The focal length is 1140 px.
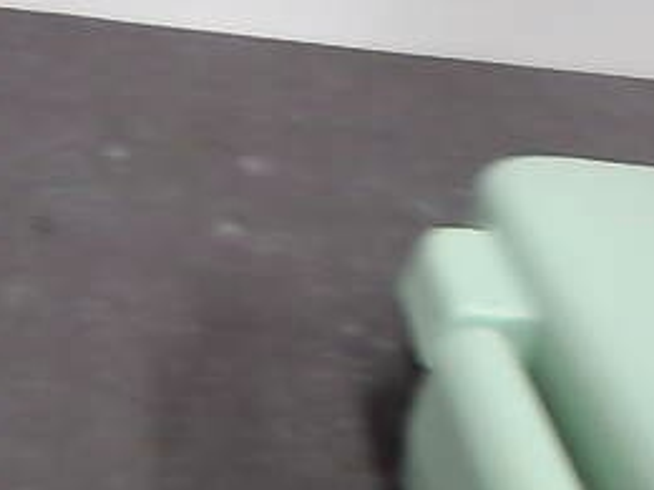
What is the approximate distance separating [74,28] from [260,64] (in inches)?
4.45

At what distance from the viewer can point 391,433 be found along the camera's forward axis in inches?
14.66

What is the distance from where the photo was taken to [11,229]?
45.3 centimetres

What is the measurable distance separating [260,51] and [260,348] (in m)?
0.34

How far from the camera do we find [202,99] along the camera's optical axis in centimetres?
61.7

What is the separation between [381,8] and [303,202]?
0.24 meters

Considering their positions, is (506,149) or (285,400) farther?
(506,149)

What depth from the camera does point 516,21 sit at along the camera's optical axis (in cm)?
73.7

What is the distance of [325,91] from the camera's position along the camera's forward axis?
661 mm

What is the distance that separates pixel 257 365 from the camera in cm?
39.5

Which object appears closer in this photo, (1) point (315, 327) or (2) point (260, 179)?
(1) point (315, 327)

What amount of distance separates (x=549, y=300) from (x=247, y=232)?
0.22 m

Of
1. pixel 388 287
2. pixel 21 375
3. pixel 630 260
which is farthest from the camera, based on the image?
pixel 388 287

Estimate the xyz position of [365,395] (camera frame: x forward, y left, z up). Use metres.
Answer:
(0.388, -0.013, -0.052)

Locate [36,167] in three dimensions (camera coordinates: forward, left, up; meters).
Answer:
(0.509, 0.129, 0.034)

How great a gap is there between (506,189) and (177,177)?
0.22 m

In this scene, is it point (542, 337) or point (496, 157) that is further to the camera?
point (496, 157)

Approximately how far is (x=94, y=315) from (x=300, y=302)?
0.262ft

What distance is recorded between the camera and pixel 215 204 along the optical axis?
50.4 cm

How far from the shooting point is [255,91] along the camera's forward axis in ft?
2.11

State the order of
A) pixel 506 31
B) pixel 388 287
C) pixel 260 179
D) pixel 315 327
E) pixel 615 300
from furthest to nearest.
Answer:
pixel 506 31
pixel 260 179
pixel 388 287
pixel 315 327
pixel 615 300

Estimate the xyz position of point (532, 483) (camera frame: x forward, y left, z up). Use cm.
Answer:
(23.4, -4.2, -4.9)

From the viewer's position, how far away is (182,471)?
1.105ft
